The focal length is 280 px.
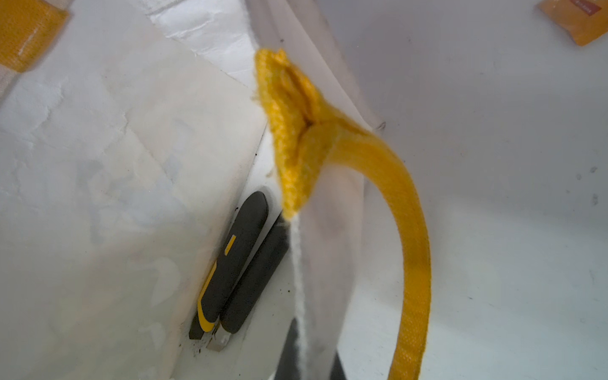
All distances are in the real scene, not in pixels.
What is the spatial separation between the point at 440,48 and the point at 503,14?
2.82 inches

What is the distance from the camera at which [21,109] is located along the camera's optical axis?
0.495 ft

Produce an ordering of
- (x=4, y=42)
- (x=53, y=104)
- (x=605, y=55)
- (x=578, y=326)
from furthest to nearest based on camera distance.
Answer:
(x=605, y=55)
(x=578, y=326)
(x=53, y=104)
(x=4, y=42)

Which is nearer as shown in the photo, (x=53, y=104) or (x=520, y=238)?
(x=53, y=104)

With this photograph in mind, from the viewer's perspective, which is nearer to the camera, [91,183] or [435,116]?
[91,183]

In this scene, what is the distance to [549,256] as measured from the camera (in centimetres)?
23.2

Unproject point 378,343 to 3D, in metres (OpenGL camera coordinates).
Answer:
(0.065, -0.123, -0.255)

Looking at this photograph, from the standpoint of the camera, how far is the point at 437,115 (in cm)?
29.3

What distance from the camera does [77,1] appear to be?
142 millimetres

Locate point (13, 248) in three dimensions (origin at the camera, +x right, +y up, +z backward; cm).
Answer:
(-17.6, -3.2, -17.5)

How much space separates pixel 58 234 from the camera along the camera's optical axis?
195 millimetres

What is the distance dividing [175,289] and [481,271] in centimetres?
27.7

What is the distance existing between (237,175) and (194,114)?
0.080m

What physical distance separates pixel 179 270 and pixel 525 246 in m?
0.308

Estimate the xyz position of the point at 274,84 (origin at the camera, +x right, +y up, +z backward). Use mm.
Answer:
(-7, 23, -65)

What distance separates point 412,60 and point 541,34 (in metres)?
0.125

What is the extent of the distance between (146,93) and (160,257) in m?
0.135

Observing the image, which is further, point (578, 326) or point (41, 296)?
point (578, 326)

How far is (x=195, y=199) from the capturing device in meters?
0.270

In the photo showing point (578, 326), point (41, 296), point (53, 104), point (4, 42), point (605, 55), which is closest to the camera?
point (4, 42)

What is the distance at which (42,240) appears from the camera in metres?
0.187

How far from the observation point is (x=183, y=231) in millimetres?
271

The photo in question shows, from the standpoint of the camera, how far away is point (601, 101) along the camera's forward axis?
0.248m
